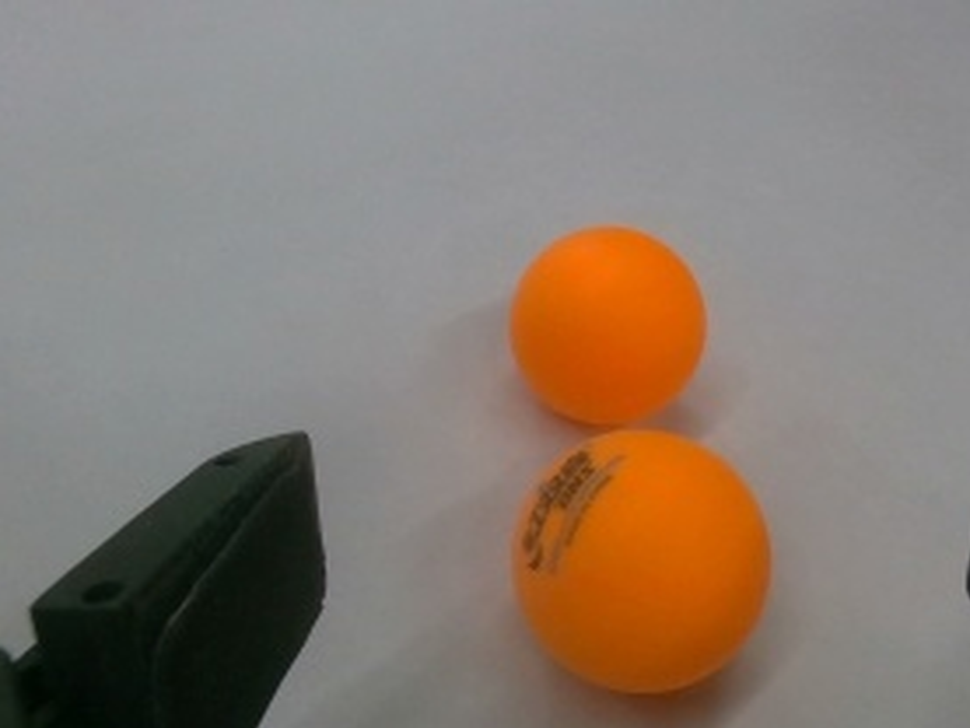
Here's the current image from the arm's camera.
The z-distance from the camera to the orange ball @ <642, 533> is 4 inches.
